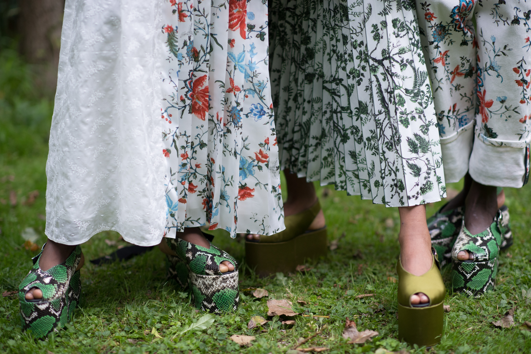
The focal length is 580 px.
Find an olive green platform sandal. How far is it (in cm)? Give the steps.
Location: (421, 314)
Opposite edges: (420, 346), (431, 247)
Size in the image = sqrt((431 - 420)^2 + (346 - 247)^2) = 100 px
Real size ≈ 19.4 cm
Depth = focal length * real size / size in the image = 580 * 19.4 / 100 = 112.5 cm
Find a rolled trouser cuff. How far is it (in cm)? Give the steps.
Location: (457, 153)
Opposite edges: (449, 182), (472, 120)
Size in the image = sqrt((472 - 449)^2 + (182 - 120)^2) = 66 px
Real size ≈ 16.5 cm
Depth = focal length * real size / size in the image = 580 * 16.5 / 66 = 145.0 cm
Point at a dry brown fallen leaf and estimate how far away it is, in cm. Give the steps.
Location: (356, 334)
Opposite edges: (343, 329), (377, 335)
Size in the image = sqrt((377 - 343)^2 + (335 - 329)^2) = 35 px
Real size ≈ 7.0 cm
Depth = focal length * real size / size in the image = 580 * 7.0 / 35 = 116.0 cm
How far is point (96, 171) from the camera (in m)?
1.18
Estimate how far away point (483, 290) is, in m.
1.35
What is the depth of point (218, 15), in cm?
125.8
